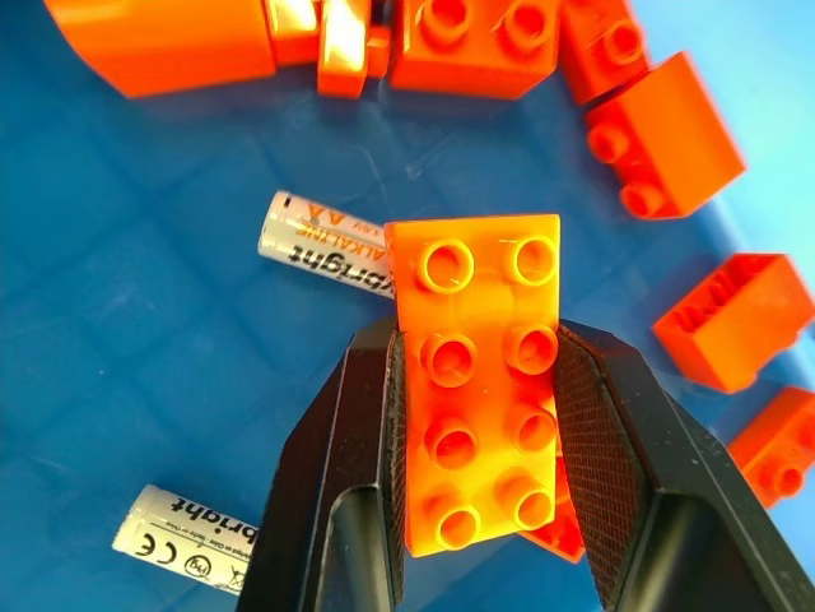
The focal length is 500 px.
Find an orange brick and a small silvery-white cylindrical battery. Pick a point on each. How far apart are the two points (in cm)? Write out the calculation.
Orange brick: pixel (476, 281), depth ≈ 9.3 cm
Small silvery-white cylindrical battery: pixel (171, 532), depth ≈ 10.0 cm
Difference across the image ≈ 7.8 cm
Depth difference = 10.0 - 9.3 = 0.7 cm
Distance = √(difference across the image² + depth difference²) = √(7.8² + 0.7²) = 7.8 cm
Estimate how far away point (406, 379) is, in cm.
9.3
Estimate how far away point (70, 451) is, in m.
0.10
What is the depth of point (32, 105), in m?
0.10
